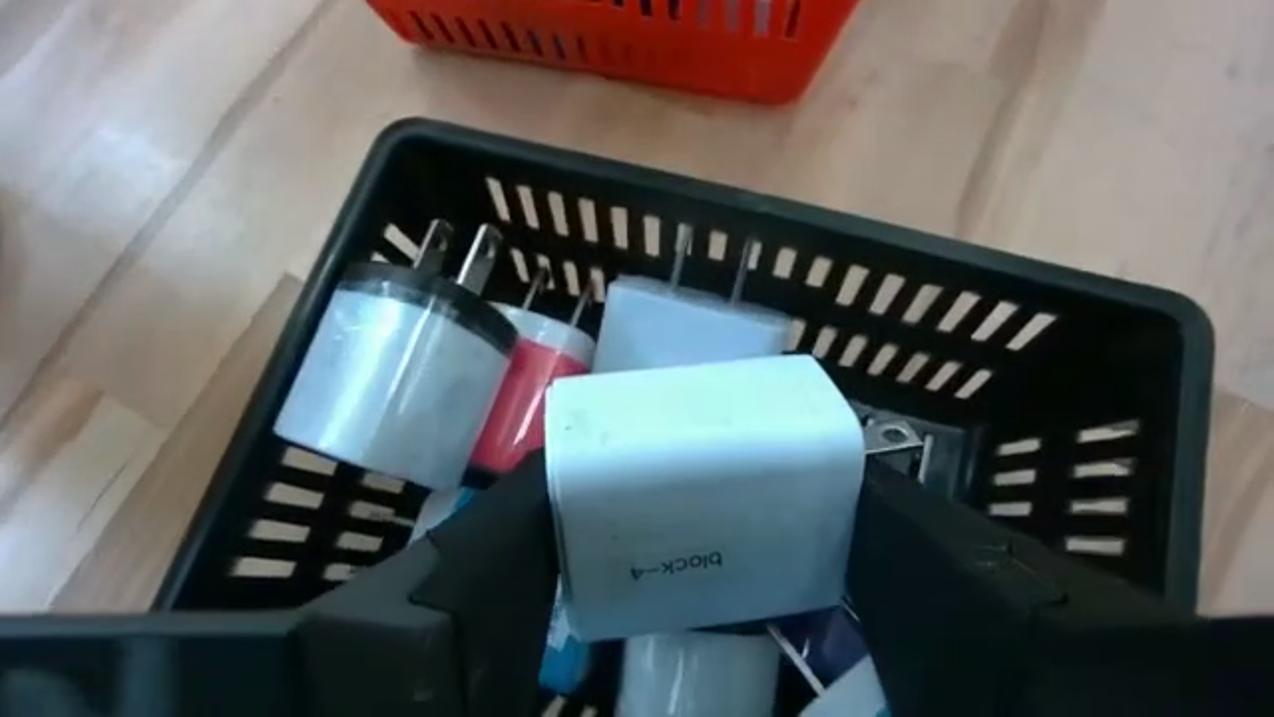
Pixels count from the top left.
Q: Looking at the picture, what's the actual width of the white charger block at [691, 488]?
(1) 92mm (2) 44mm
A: 2
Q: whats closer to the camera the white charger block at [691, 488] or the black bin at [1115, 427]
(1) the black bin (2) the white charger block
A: 2
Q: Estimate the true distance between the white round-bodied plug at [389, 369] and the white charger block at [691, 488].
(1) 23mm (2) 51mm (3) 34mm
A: 2
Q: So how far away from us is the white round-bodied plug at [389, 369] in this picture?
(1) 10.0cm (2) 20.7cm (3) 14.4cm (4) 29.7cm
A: 1
